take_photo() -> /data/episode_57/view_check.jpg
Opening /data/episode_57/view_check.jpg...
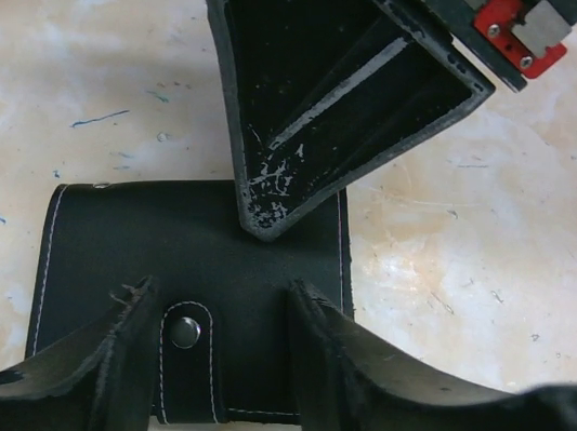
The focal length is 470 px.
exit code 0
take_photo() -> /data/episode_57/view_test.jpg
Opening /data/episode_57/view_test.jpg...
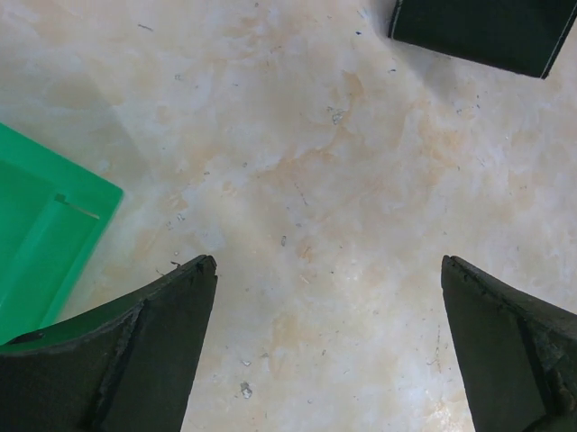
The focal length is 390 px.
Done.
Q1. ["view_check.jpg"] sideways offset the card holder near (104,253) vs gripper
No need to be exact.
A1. left by 4 cm

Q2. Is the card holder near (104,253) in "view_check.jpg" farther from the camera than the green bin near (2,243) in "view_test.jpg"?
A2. no

